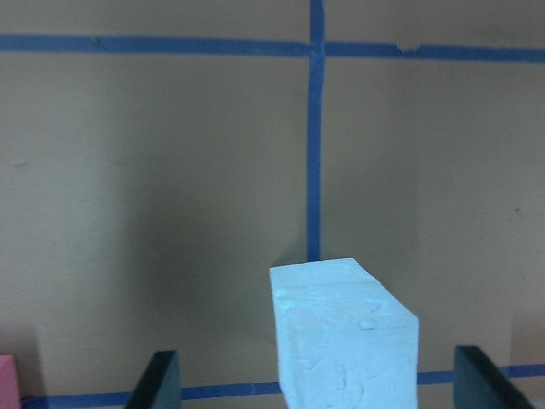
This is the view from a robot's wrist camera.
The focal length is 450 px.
Report the depth value at point (199,8). (Unit: cm) A rough figure will do. Answer: about 31 centimeters
Length of the straight line joining point (199,8) and point (267,323), in cm? A rough figure will do. Answer: about 24 centimeters
Can you see whether point (50,267) or point (337,378) is farther from the camera? Answer: point (50,267)
Range to point (165,171), in cm? A rough figure will do. Answer: about 33 centimeters
What's the as-the-crow-flies distance from point (93,204) to point (50,267), in cm? A rough figure will do. Answer: about 6 centimeters
Estimate how far from the lens point (93,204) is. (Unit: cm) A rough figure will do. Answer: about 33 centimeters
